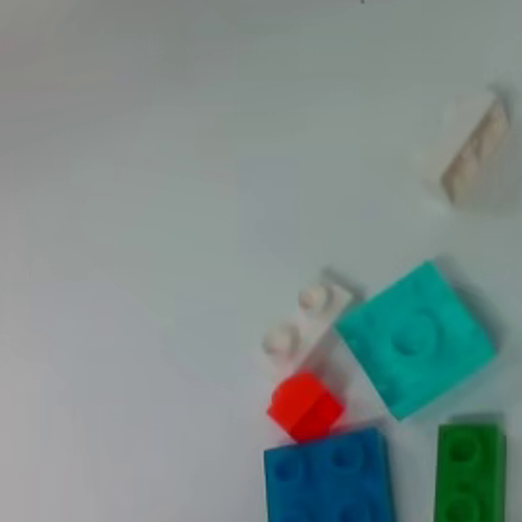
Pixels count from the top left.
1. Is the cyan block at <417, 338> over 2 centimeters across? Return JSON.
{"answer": true}
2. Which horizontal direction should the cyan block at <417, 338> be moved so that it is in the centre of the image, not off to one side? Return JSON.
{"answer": "left"}
